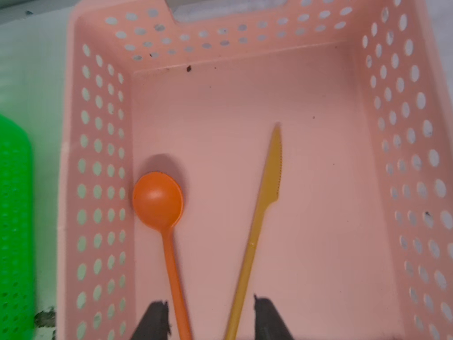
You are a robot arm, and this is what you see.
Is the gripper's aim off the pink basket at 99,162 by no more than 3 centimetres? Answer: No.
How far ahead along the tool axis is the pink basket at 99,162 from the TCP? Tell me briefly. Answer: 11.5 centimetres or so.
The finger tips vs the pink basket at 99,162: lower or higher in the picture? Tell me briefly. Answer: In the picture, the finger tips appear lower than the pink basket at 99,162.
